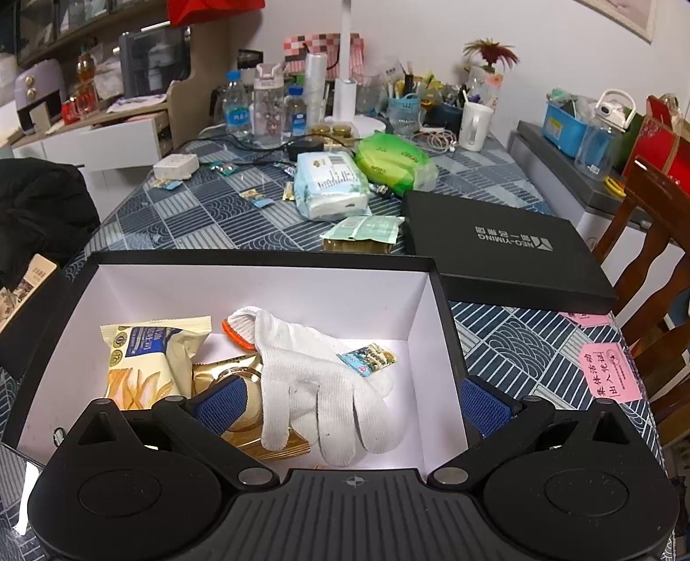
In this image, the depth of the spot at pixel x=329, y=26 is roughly 856 mm.
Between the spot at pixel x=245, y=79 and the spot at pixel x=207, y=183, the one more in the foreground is the spot at pixel x=207, y=183.
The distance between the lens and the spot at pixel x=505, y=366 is 322 mm.
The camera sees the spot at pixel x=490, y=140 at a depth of 894 mm.
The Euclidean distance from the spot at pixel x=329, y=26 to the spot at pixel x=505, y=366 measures 1090 mm.
